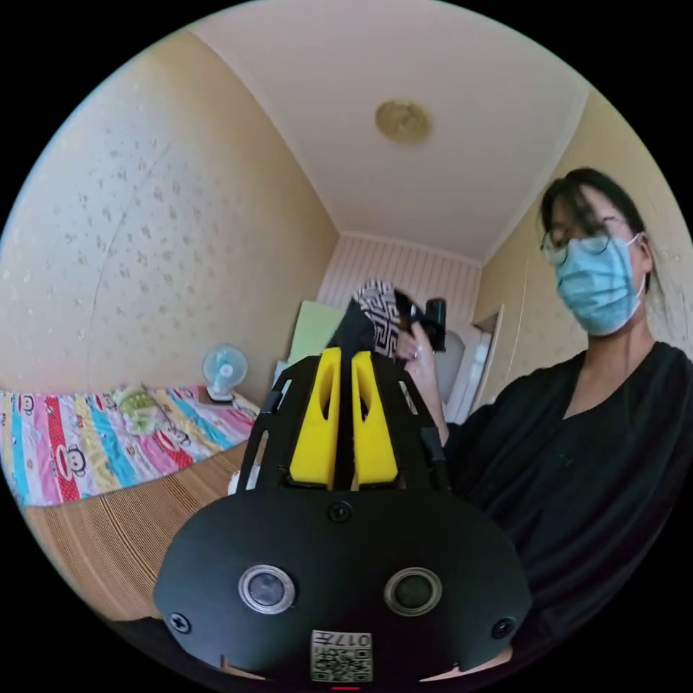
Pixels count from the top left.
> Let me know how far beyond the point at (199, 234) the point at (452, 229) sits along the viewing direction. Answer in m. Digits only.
1.07
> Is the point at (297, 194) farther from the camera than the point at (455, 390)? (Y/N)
N.
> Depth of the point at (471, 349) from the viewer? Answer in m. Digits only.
2.27
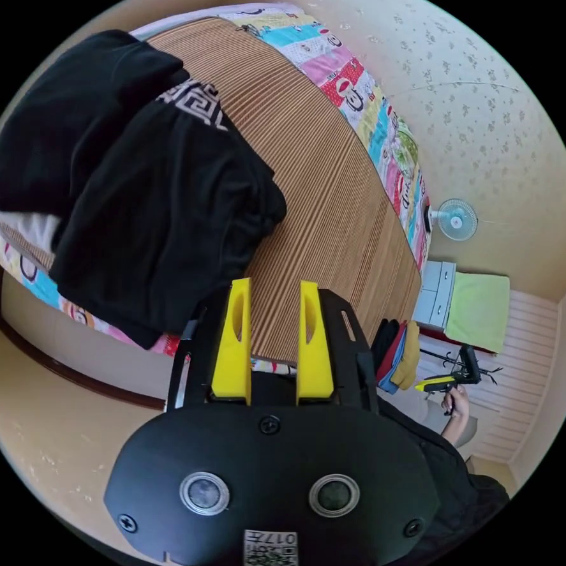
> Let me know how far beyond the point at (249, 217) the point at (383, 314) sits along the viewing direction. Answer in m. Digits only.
0.56
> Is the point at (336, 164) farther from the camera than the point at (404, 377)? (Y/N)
N.
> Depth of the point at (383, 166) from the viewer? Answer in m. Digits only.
0.69
